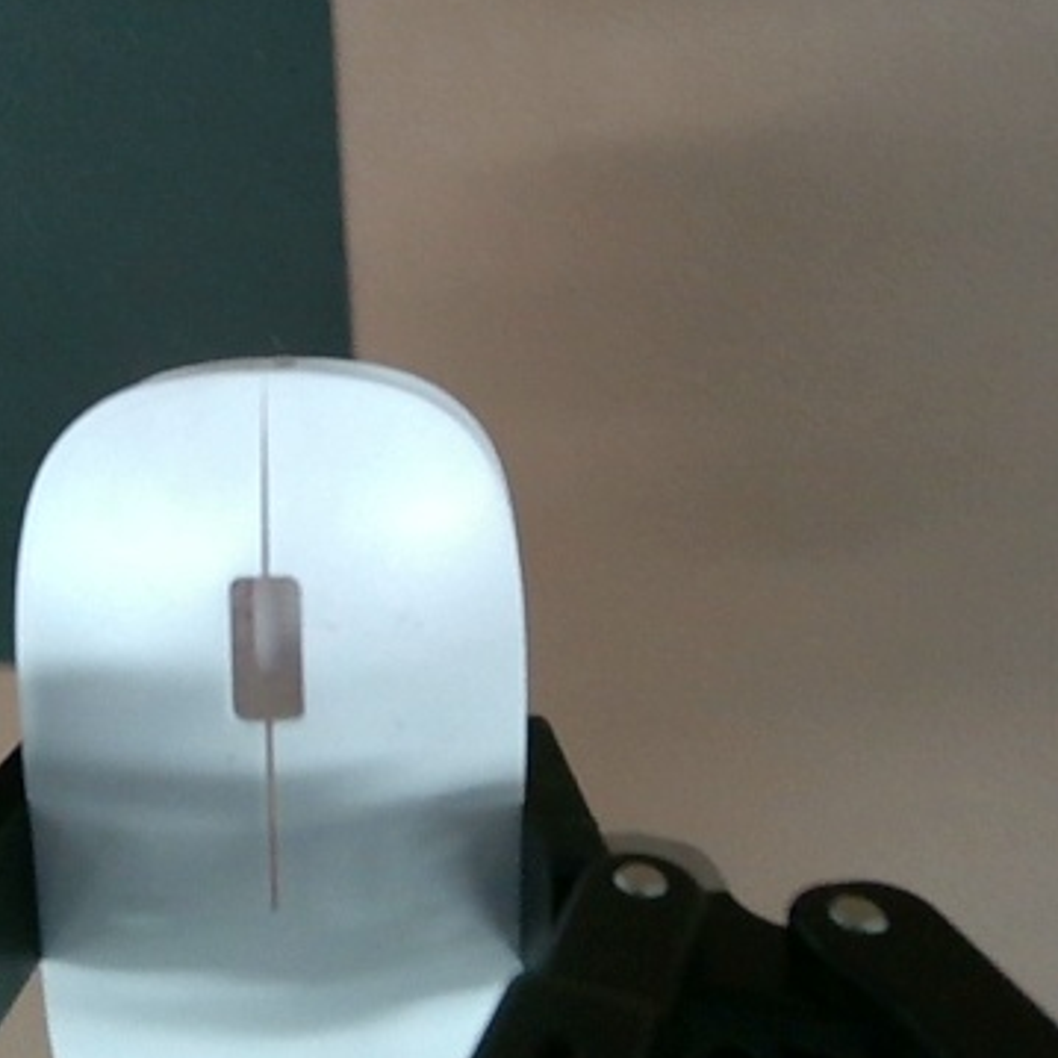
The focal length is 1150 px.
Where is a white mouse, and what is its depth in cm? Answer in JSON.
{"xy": [272, 587], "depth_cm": 12.4}
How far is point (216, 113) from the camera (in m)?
0.28
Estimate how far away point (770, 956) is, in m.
0.11
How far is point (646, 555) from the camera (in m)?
0.33
